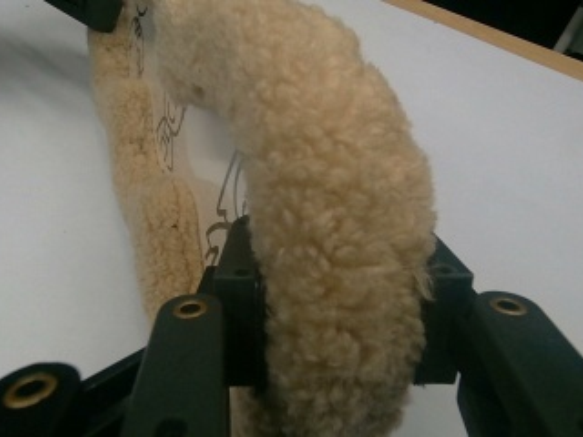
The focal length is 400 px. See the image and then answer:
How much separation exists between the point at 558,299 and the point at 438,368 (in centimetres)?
15.6

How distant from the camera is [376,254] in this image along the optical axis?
0.073 m

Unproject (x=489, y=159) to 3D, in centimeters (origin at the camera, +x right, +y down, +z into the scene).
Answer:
(13.2, -3.9, 26.4)

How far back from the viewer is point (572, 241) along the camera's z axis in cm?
22.2

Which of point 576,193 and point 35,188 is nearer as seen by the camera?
point 35,188

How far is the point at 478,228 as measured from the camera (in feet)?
0.724

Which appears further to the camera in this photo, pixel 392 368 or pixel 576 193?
pixel 576 193

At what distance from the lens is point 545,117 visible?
0.307 metres

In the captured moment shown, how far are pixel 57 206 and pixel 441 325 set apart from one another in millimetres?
193

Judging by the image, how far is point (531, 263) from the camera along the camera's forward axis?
0.208 m

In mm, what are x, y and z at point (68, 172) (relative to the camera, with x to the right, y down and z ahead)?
(-122, -25, 214)

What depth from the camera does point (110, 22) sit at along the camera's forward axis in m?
0.235

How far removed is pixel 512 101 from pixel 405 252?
30.7cm

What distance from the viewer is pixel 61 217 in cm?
19.4

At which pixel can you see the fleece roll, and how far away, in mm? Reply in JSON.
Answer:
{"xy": [332, 182], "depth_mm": 73}

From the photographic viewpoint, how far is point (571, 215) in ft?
0.774

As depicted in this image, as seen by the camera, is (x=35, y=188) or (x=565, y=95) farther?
(x=565, y=95)

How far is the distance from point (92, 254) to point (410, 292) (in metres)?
0.158
